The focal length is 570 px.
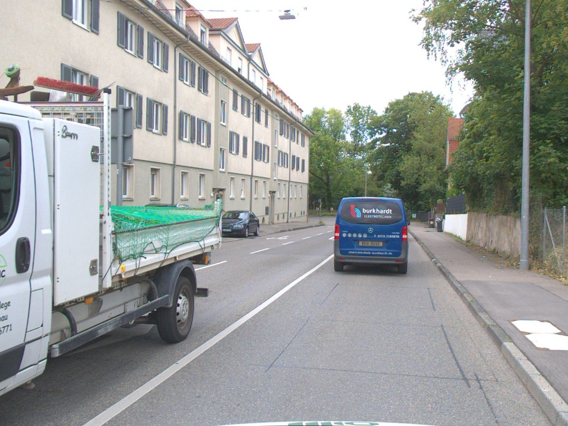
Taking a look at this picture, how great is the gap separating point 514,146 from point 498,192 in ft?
12.6

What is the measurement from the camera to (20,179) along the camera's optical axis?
3877mm

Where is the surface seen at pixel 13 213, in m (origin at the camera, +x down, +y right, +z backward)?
(0.01, -1.81, -3.91)

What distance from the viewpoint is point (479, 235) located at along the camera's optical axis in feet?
83.4

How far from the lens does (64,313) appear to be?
15.2 feet

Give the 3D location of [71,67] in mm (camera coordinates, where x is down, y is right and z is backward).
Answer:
(-4721, -7255, -19773)

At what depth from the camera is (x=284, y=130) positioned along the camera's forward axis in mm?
59065

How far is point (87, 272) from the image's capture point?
14.7 feet

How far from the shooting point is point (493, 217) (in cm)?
2017

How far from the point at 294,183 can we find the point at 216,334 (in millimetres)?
57880

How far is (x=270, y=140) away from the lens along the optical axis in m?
51.4

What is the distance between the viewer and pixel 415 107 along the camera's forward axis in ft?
208

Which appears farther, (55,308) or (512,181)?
(512,181)

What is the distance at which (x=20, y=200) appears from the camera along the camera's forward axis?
3726mm

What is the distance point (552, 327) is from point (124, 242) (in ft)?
17.2

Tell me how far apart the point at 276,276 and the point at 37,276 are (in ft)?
31.0

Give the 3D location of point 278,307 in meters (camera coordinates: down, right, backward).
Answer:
(1.41, -0.08, -8.97)

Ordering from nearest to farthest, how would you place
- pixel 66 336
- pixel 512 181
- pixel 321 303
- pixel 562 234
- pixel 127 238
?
1. pixel 66 336
2. pixel 127 238
3. pixel 321 303
4. pixel 562 234
5. pixel 512 181

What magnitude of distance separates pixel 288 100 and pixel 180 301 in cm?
5698

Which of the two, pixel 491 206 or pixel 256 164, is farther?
pixel 256 164

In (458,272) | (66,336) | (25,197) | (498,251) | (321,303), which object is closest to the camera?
(25,197)

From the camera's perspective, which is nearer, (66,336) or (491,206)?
(66,336)

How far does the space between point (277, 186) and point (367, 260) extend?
133ft
